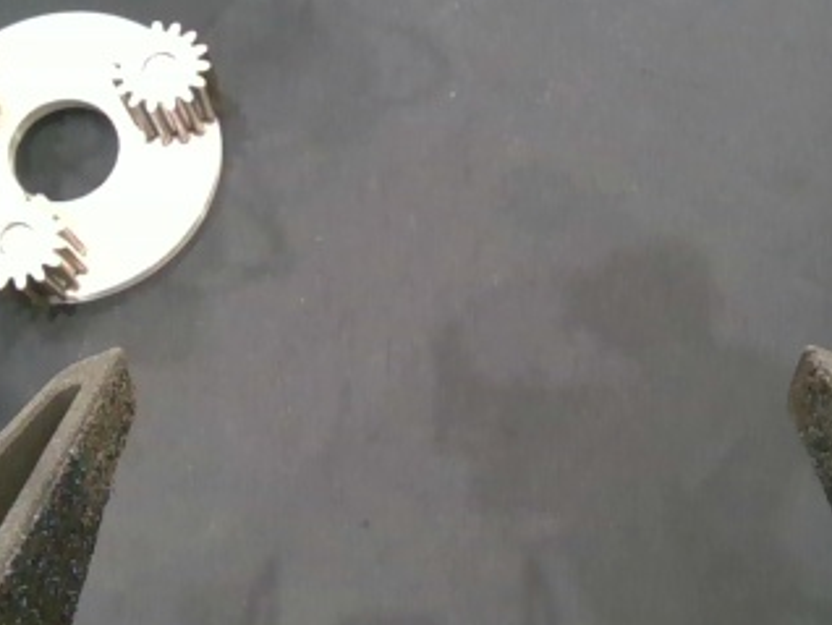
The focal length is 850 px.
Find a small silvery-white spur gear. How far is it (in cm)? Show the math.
Pixel: (32, 260)
Edges: (0, 225), (68, 293)
Size in pixels = sqrt((68 - 0)^2 + (293 - 225)^2) = 96 px
True size: about 4.2 cm
Depth = focal length * true size / size in pixels = 850 * 4.2 / 96 = 37.2 cm
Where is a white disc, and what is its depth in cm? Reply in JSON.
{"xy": [137, 220], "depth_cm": 36.4}
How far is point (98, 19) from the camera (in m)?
0.380
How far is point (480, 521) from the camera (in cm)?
34.6
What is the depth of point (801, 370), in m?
0.124
